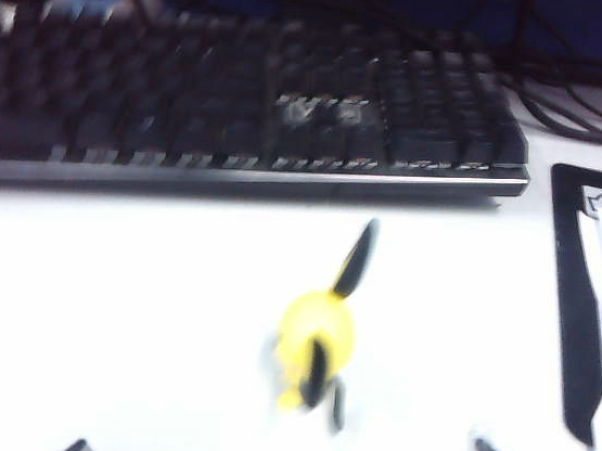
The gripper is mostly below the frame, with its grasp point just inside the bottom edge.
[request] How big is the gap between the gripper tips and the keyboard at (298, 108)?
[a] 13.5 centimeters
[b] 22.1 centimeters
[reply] [b]
